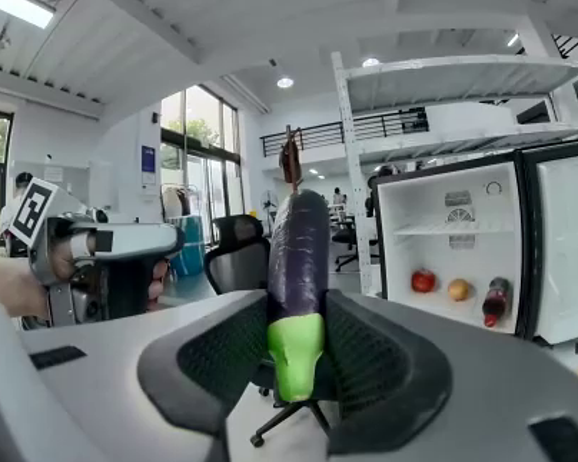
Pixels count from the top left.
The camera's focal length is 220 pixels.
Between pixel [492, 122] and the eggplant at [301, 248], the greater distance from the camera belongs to pixel [492, 122].
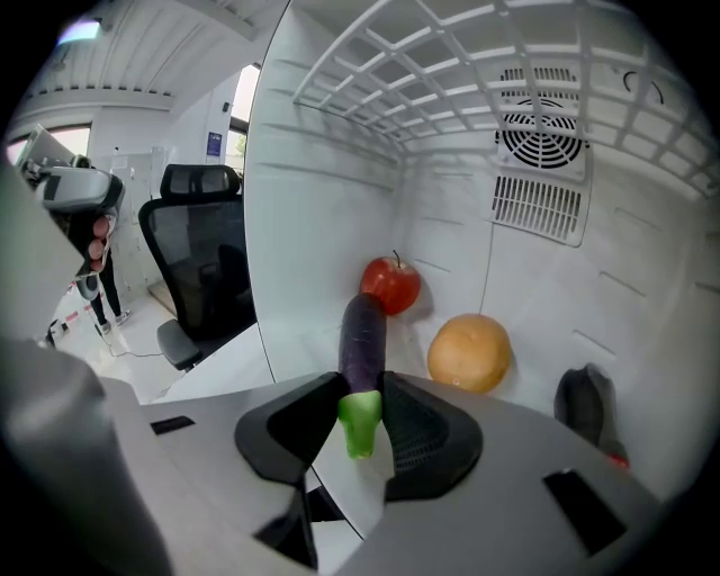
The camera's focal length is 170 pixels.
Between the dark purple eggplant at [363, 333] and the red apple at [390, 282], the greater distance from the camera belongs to the red apple.
